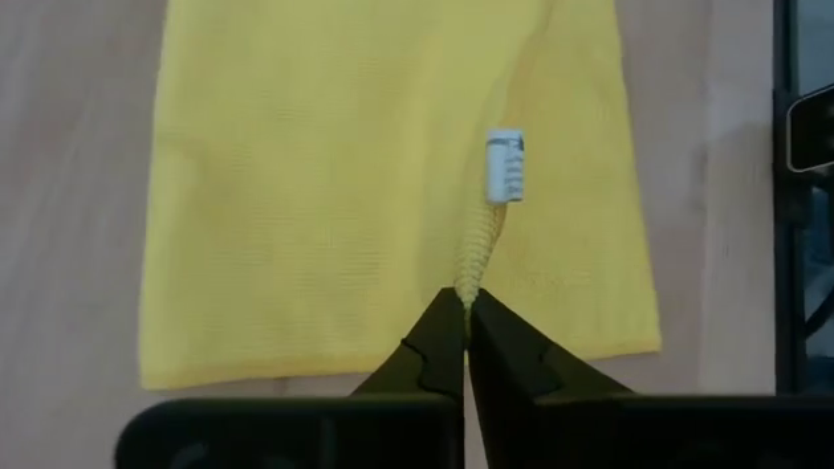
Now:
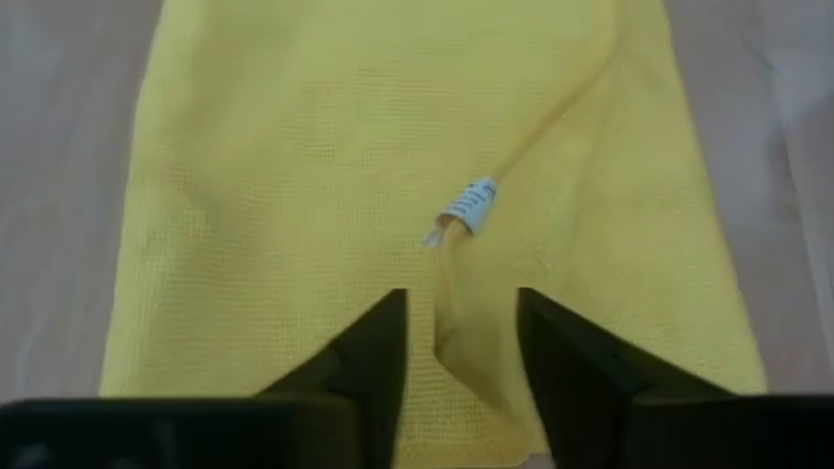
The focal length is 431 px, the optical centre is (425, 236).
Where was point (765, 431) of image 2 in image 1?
on the gripper
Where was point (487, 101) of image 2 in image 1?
[492, 83]
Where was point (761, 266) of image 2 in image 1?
[671, 242]
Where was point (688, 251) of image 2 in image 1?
[622, 223]
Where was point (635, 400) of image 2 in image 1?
on the gripper
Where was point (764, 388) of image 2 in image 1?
[655, 326]
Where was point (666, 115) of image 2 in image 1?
[625, 119]
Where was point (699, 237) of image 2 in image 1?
[631, 214]
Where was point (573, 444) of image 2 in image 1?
on the gripper
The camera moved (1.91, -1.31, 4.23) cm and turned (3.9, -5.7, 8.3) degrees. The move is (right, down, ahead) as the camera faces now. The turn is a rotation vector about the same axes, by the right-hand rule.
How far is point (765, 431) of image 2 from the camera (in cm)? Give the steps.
Same point in image 1: it moves with the camera, so can't triangulate
Estimated depth ≈ 3.8 cm
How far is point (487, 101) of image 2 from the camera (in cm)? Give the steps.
Same point in image 1: (492, 83)
Lens distortion: small
Corrected for the turn = (492, 83) rotated by (-3.9, 5.7, -8.3) degrees = (514, 102)
Shift in x = 514 − 487 = 27 px
Pixels from centre = 514 − 425 = 89 px
Depth = (focal length × move right − pixels from centre × move ahead) ÷ shift = (431 × 1.91 − 89 × 4.23) ÷ 27 = (823.21 − 376.47) ÷ 27 = 446.74 ÷ 27 = 16.5 cm
